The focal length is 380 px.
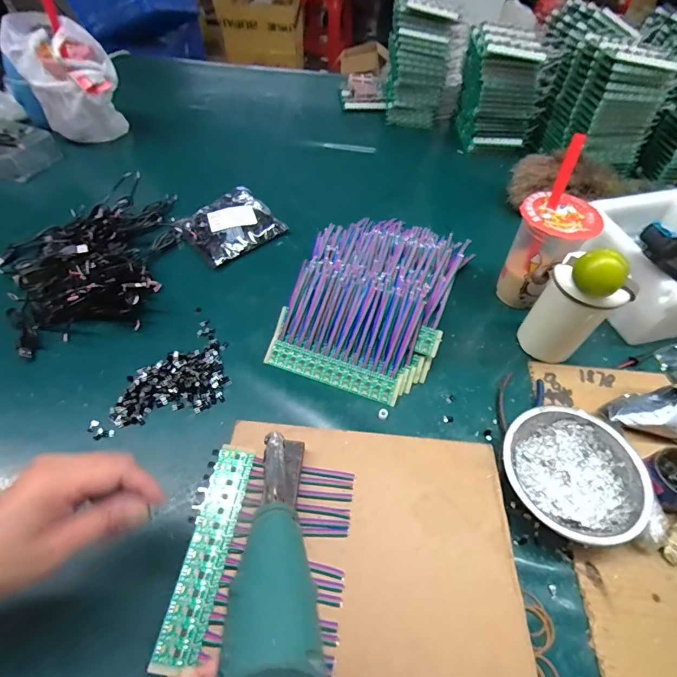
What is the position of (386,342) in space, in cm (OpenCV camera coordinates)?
(5.8, 0.4, 45.4)

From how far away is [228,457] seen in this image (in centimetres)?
35.8

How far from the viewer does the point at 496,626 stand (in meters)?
0.290

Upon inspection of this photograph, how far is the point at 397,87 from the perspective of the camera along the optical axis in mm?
786

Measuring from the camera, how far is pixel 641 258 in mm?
464

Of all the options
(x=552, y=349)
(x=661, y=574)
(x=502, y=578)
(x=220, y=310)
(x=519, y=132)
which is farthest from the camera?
(x=519, y=132)

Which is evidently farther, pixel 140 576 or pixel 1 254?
pixel 1 254

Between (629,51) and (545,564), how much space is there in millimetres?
705

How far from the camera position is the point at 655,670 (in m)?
0.304

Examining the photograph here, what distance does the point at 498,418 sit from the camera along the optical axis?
1.426ft

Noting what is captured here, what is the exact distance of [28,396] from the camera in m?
0.423

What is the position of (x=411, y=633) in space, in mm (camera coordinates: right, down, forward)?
(56, 224, 289)

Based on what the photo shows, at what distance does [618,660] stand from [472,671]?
0.436 ft

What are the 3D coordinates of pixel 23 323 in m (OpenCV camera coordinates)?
(-0.386, -0.019, 0.467)

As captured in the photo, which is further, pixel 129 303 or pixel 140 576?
pixel 129 303

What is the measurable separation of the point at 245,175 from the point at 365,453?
0.626m

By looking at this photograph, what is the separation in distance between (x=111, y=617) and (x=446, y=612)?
27.2 cm

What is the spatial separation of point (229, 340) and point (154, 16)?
2372 mm

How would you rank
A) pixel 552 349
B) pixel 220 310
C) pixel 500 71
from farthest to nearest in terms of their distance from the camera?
pixel 500 71
pixel 220 310
pixel 552 349

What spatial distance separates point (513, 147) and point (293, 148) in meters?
0.448

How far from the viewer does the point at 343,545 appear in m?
0.320

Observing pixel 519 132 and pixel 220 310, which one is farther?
pixel 519 132

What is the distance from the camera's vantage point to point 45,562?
0.239 meters
